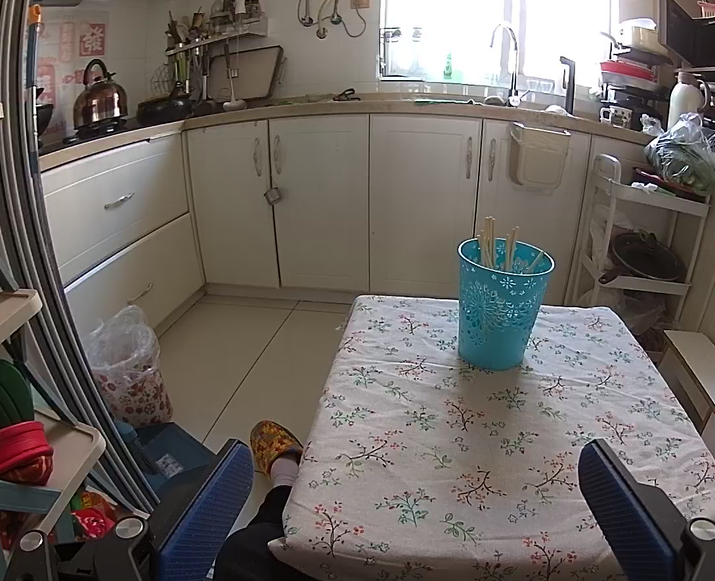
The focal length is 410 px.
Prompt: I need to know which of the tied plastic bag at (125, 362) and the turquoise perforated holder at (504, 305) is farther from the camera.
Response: The tied plastic bag.

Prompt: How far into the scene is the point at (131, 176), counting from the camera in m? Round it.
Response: 1.2 meters.

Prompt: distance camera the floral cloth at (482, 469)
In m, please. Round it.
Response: 0.4 meters.

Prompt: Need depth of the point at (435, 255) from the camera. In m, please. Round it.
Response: 1.4 meters.

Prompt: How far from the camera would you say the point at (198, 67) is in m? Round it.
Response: 1.6 meters.

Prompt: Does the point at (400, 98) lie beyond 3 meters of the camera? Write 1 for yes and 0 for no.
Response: 0

